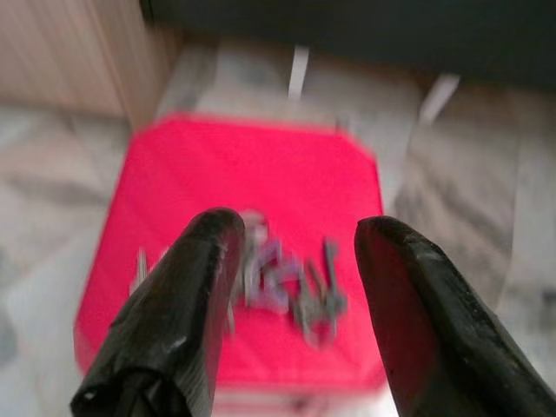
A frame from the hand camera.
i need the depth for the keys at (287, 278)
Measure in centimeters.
Approximately 30 centimetres.

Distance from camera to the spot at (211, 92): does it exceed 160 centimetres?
No.

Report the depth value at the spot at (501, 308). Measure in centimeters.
Approximately 80 centimetres.

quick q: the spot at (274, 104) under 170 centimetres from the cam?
Yes.

